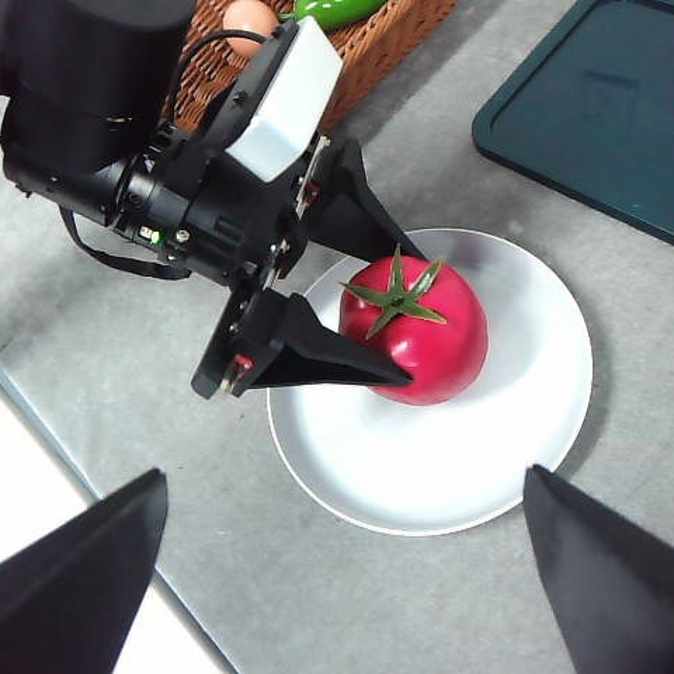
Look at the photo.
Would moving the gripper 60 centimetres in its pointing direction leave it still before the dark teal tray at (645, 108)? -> No.
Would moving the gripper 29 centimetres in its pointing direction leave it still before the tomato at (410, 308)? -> No.
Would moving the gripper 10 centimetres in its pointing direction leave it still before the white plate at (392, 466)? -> Yes.
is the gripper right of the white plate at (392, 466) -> No.
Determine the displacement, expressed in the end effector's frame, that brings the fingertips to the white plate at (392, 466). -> Right 2.6 centimetres, down 12.4 centimetres, forward 19.8 centimetres.
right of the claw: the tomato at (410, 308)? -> Yes.
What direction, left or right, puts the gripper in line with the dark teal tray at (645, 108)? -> Right.
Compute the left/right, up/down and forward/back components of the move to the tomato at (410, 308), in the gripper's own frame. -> Right 3.0 centimetres, down 2.4 centimetres, forward 17.8 centimetres.
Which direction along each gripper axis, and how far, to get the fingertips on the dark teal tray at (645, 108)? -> Right 18.7 centimetres, up 6.0 centimetres, forward 31.6 centimetres.
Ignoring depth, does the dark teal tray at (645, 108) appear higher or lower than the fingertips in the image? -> Higher.
